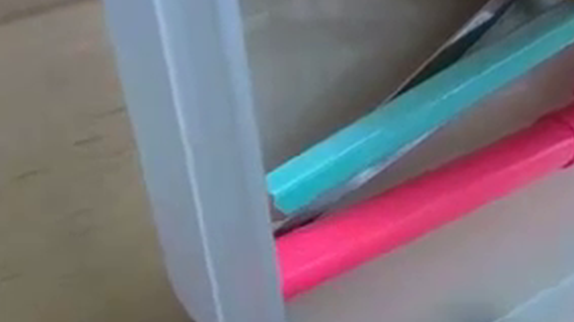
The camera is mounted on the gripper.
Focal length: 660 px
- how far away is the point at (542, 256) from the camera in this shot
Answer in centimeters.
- Roughly 10.6 cm from the viewpoint.
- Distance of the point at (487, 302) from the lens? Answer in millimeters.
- Maybe 99 mm.
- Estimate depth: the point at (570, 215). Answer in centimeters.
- About 11.3 cm from the camera.
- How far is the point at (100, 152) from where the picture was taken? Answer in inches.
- 3.6 in.
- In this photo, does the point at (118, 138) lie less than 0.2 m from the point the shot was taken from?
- Yes
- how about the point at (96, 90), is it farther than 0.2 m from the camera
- No
